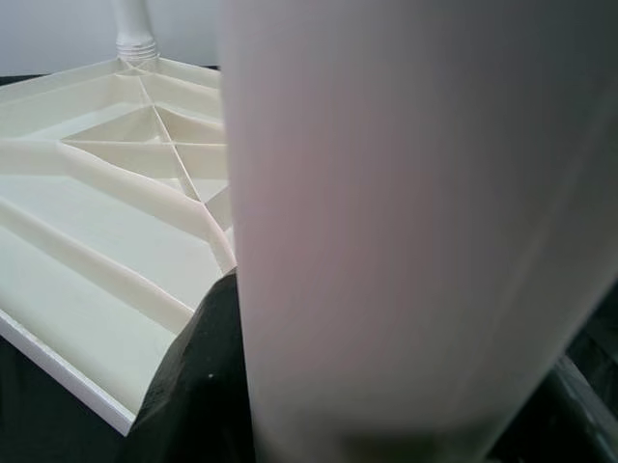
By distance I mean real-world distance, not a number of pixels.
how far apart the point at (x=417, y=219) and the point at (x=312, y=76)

0.9in

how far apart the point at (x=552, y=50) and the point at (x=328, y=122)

1.0in

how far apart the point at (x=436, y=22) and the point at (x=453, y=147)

0.5in

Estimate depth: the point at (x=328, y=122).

2.0in

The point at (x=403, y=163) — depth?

2.0in

